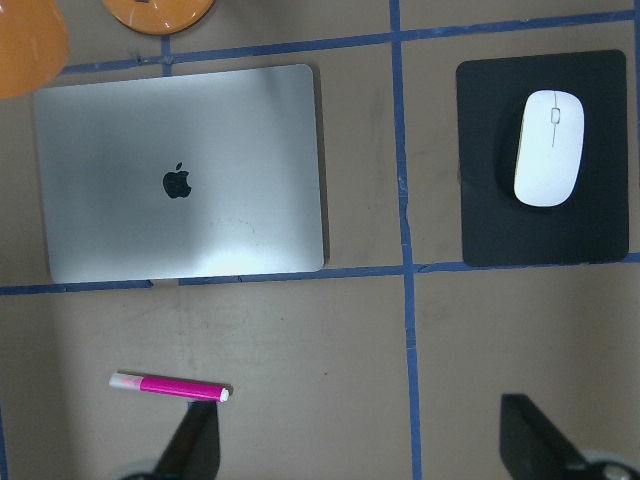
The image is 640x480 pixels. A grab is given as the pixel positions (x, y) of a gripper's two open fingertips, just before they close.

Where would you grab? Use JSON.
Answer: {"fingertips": [[503, 146], [585, 154]]}

